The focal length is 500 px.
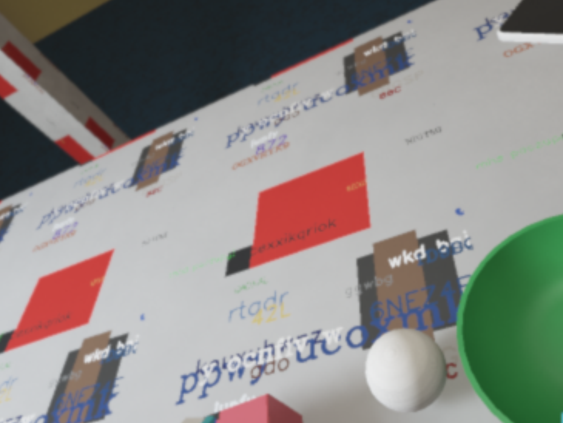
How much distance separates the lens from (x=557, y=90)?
34.6cm

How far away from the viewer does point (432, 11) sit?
50.5 cm

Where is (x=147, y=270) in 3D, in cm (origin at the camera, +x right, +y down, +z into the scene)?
(-12.0, 5.5, 47.9)

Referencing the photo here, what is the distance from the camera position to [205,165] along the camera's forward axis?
0.545m

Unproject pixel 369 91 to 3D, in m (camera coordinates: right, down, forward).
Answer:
(0.086, -0.115, 0.473)

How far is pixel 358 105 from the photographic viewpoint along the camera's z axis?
0.468 metres

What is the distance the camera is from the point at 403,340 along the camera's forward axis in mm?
245

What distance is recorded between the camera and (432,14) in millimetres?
501

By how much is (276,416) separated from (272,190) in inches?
8.88

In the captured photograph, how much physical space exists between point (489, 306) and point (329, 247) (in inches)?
5.59

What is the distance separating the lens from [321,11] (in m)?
2.413

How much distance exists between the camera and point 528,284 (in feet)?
0.844
